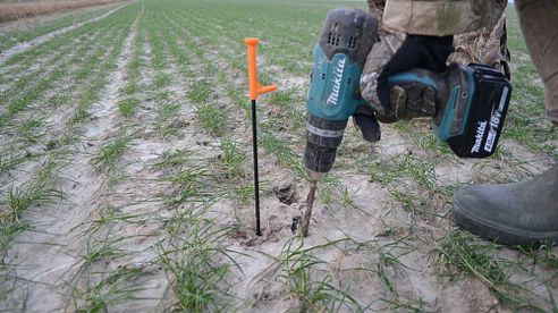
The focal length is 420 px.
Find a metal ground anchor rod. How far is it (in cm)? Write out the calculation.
Pixel: (255, 167)
Endpoints: (253, 100), (259, 235)
Apparent span = sqrt((259 - 253)**2 + (235 - 100)**2) = 135 px
True span ~ 18.8 cm
Depth = focal length * true span / apparent span = 420 * 18.8 / 135 = 58.5 cm
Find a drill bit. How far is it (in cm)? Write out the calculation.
Pixel: (309, 209)
Endpoints: (303, 236), (314, 180)
Apparent span = sqrt((314 - 303)**2 + (236 - 180)**2) = 57 px
True span ~ 8.2 cm
Depth = focal length * true span / apparent span = 420 * 8.2 / 57 = 60.4 cm
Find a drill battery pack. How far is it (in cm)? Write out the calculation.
Pixel: (473, 109)
Endpoints: (465, 157), (480, 65)
Apparent span = sqrt((480 - 465)**2 + (157 - 65)**2) = 93 px
True span ~ 11.2 cm
Depth = focal length * true span / apparent span = 420 * 11.2 / 93 = 50.6 cm
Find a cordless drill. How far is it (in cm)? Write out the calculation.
Pixel: (340, 94)
Endpoints: (311, 81), (506, 110)
Apparent span = sqrt((506 - 311)**2 + (110 - 81)**2) = 197 px
True span ~ 24.1 cm
Depth = focal length * true span / apparent span = 420 * 24.1 / 197 = 51.4 cm
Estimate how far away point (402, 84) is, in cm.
50.5
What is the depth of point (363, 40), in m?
0.513
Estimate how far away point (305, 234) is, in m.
0.613
